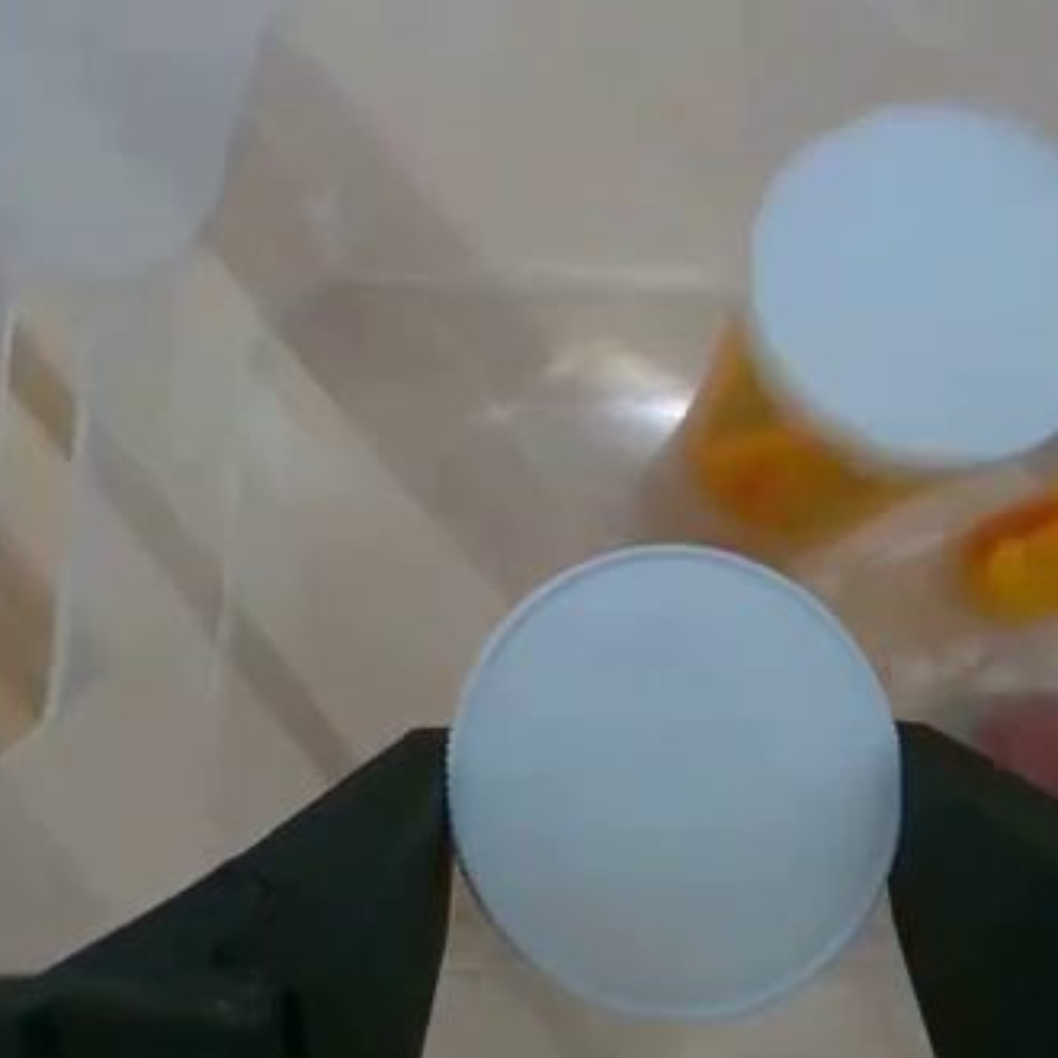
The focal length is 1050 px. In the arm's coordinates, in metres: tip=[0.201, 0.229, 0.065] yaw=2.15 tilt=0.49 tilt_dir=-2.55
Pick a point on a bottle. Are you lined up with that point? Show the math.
Bottle: at (674, 780)
Spot straight below the gripper: (639, 758)
Gap right in the image ≈ 0.003 m
Gap up in the image ≈ -0.002 m
Image right, in the arm's axes = (cos(yaw), sin(yaw)) = (cos(2.15), sin(2.15)) = (-0.547, 0.837)
Image up, in the arm's axes = (-sin(yaw), cos(yaw)) = (-0.837, -0.547)
Move = gap right × image right + gap up × image up = 0.003 × (-0.547, 0.837) + (-0.002) × (-0.837, -0.547) = (0.000, 0.004) m
New position = tip + move = (0.201, 0.229) + (0.000, 0.004) = (0.201, 0.233) m
Distance to move = √(0.000² + 0.004²) = 0.004 m
Lined up (within 0.02 m)? 0.004 < 0.02, so yes
